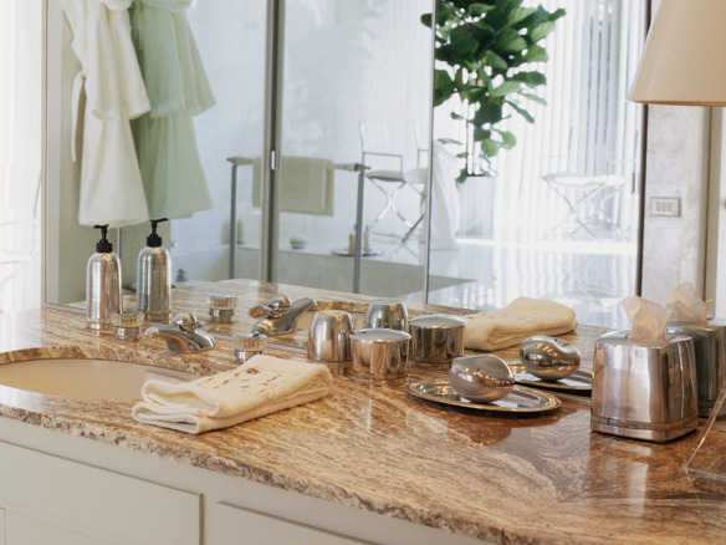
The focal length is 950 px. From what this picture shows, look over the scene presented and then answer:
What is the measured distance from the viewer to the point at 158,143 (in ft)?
7.44

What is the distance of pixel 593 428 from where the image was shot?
1.39m

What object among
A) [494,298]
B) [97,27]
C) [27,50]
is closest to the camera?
[494,298]

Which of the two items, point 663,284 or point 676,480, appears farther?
point 663,284

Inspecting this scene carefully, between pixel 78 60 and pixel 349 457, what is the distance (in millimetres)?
1535

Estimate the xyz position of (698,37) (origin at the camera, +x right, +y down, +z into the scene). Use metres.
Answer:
(0.38, -0.27, 1.09)

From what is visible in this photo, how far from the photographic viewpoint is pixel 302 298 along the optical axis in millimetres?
2026

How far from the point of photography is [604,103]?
5.37ft

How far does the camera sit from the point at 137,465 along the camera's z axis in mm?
1349

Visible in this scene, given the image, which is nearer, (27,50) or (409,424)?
(409,424)

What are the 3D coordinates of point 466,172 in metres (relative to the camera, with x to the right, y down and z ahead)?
(0.20, -0.19, 1.80)

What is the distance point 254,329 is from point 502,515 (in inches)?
40.0

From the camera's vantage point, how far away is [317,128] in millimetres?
1984

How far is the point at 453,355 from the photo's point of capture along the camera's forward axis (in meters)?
1.76

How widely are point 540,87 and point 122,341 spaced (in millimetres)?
974

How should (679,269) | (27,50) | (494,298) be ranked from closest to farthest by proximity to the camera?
(679,269), (494,298), (27,50)

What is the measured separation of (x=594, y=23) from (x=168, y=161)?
3.52 feet

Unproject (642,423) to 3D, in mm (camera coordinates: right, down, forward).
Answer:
(391, 212, 1342)

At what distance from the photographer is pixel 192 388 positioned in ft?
4.51

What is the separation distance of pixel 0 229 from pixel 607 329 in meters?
2.87

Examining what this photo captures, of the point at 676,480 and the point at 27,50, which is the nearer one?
the point at 676,480

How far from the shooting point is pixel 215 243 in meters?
2.17

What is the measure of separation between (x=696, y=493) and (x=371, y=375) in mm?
645
